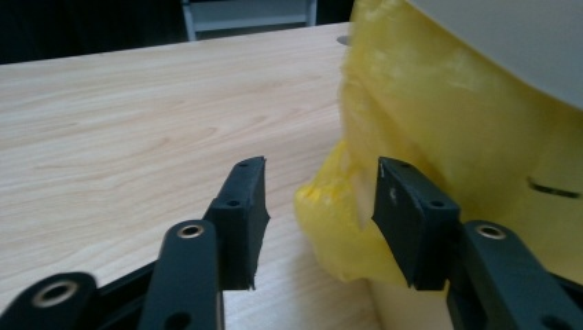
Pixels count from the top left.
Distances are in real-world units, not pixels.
1. how far point column 106, row 44 from point column 536, row 98
I get 83.9 inches.
2. From the camera's point of view, which is nearer: point column 106, row 44 or point column 36, row 131?
Point column 36, row 131, it seems.
3. How far off is point column 114, row 149 from whoever took this picture?
About 9.8 inches from the camera.
4. Figure out the depth difference between point column 319, row 145 and the closer point column 536, row 98
Roughly 7.7 inches farther from the camera.
